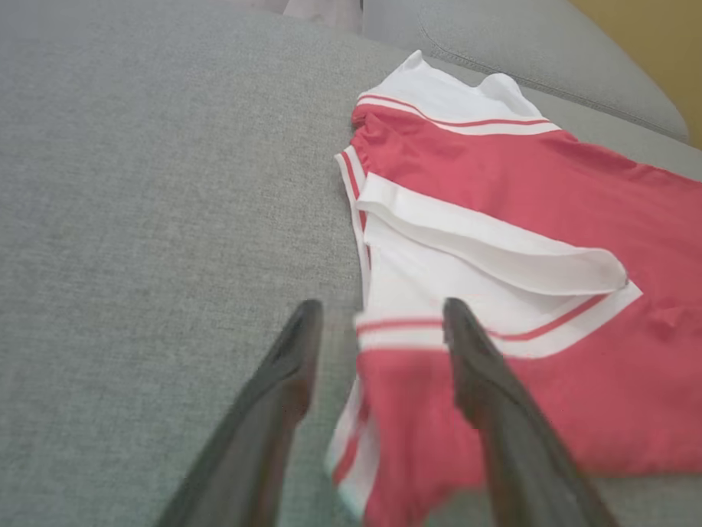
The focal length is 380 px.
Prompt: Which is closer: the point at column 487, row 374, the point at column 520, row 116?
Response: point at column 487, row 374

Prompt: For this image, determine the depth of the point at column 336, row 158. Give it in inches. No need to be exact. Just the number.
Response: 8

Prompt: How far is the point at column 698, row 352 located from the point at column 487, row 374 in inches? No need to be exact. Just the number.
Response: 7

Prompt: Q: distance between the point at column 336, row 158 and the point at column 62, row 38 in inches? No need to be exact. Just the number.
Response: 8

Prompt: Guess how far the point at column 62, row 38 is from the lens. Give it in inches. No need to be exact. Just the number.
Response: 9

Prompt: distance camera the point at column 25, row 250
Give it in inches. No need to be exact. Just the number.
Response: 6

